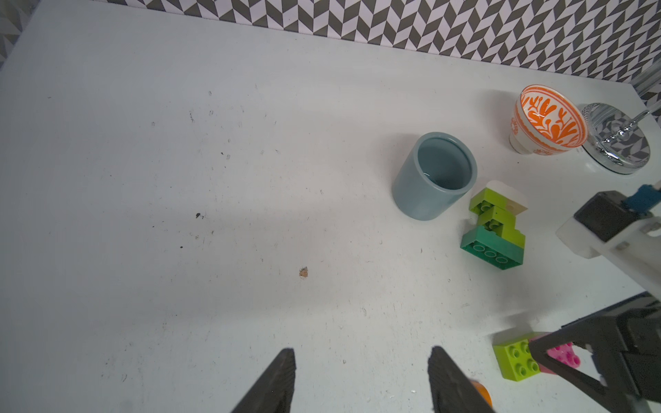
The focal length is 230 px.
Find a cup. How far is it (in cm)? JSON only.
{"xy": [439, 167], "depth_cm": 29.4}
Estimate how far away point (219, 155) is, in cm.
28.5
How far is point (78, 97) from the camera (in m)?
0.279
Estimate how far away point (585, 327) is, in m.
0.175
